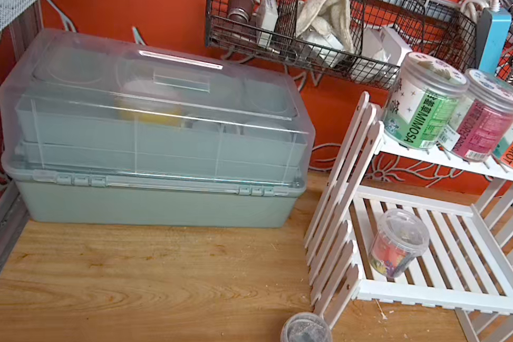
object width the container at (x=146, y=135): 26.3 cm
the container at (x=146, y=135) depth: 48.1 cm
